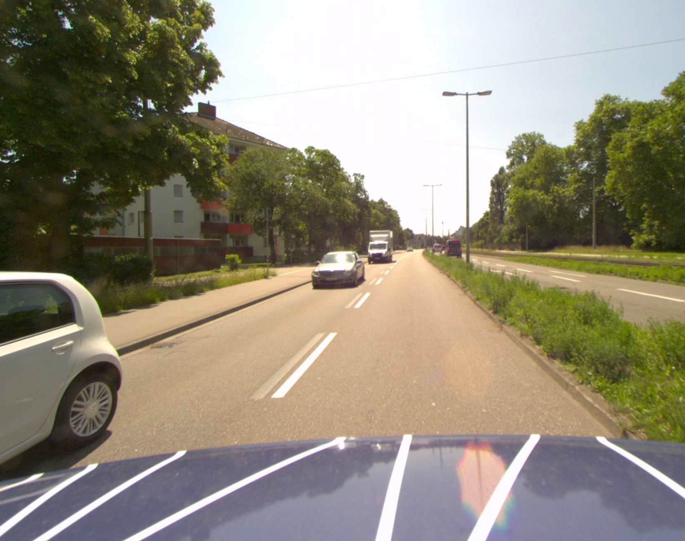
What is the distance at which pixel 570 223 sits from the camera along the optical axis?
2192 inches

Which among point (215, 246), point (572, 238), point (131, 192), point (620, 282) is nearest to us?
point (620, 282)

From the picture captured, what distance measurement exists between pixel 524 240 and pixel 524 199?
13645 millimetres

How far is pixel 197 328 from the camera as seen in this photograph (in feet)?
28.9

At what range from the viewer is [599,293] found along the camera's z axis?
11.5m

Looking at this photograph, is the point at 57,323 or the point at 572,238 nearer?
the point at 57,323

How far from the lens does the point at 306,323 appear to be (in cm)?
913

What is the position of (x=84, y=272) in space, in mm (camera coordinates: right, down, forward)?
(-8909, 19, 15310)

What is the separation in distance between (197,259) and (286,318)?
19.9m

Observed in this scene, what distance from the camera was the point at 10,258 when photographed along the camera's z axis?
1206 centimetres

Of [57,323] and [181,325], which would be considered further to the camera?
[181,325]

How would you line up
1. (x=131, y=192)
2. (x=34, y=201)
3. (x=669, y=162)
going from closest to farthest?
(x=34, y=201) → (x=131, y=192) → (x=669, y=162)

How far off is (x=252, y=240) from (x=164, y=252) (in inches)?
857

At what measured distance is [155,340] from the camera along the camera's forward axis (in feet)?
25.7

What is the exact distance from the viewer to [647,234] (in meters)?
41.6

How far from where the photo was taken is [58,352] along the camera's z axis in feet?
11.3

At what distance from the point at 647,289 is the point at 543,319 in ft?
31.9

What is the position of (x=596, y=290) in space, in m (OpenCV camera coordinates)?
(8.95, 0.75, 11.99)

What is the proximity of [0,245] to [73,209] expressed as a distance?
518 centimetres

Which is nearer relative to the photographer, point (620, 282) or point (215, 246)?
point (620, 282)

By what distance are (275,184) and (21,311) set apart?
2955 centimetres

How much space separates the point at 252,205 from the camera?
105 ft

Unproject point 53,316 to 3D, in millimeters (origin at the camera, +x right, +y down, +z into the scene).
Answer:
(-2212, 348, 3456)
